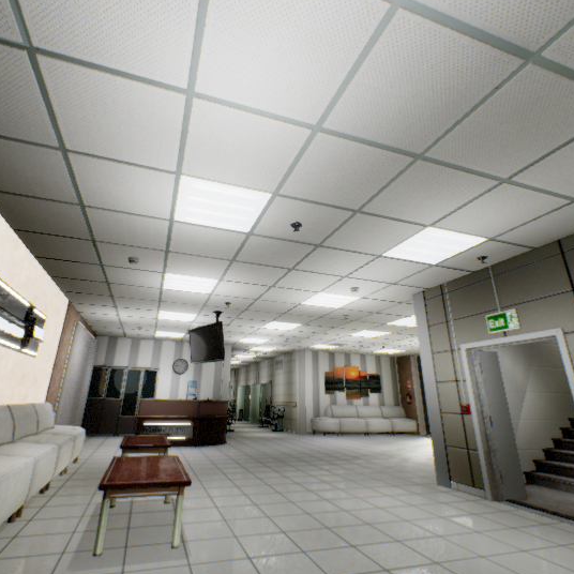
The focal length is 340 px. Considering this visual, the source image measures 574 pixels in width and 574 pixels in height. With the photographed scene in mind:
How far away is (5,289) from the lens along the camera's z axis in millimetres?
4326

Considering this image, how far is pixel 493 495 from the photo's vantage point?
5.16 m

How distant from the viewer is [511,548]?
3.48 m

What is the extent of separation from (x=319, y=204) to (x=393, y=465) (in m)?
6.43

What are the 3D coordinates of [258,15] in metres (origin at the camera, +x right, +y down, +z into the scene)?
(-0.16, -1.54, 1.86)

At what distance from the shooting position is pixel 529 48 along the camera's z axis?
210 cm

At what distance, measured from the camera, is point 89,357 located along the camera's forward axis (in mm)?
10547

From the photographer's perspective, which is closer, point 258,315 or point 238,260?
point 238,260

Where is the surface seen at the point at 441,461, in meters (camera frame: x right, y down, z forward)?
(2.54, 2.86, 6.00)

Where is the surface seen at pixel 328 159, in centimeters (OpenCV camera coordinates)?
(36, -116, 305)

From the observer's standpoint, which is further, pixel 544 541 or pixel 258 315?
pixel 258 315

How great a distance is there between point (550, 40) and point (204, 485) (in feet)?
20.6

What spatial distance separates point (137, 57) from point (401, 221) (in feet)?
10.5

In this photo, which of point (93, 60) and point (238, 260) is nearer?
point (93, 60)

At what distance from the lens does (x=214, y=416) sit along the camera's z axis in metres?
10.0

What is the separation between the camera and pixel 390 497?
16.8 ft

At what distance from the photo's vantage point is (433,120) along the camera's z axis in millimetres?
2636

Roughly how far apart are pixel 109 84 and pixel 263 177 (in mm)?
1489

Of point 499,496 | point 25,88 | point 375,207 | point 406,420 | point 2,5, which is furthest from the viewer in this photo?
point 406,420

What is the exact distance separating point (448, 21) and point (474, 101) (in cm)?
70

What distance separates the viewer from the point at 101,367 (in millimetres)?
11579

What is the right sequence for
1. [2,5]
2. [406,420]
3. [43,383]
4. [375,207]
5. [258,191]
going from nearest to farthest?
[2,5] → [258,191] → [375,207] → [43,383] → [406,420]

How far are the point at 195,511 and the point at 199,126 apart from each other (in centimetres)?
423
